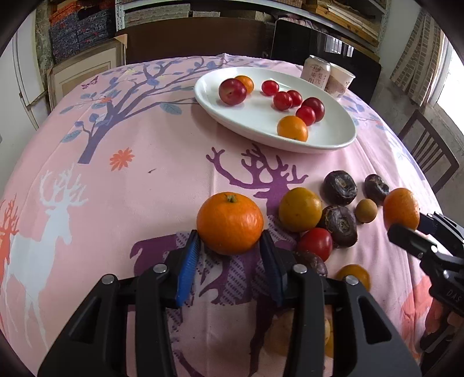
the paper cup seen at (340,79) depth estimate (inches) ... 11.5
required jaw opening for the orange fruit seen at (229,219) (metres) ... 0.041
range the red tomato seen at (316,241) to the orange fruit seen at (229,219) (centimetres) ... 6.9
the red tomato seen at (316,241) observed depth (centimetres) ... 11.7
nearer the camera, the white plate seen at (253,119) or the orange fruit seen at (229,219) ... orange fruit
